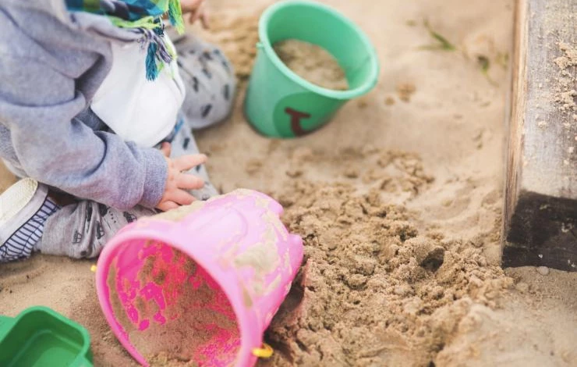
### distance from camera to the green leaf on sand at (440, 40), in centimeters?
136.3 centimeters.

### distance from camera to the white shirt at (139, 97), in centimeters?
104.6 centimeters.

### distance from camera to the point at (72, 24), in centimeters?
89.1 centimeters.

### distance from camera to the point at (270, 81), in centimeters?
119.7 centimeters.

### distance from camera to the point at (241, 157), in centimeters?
123.7 centimeters.

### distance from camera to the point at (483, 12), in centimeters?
137.9 centimeters.

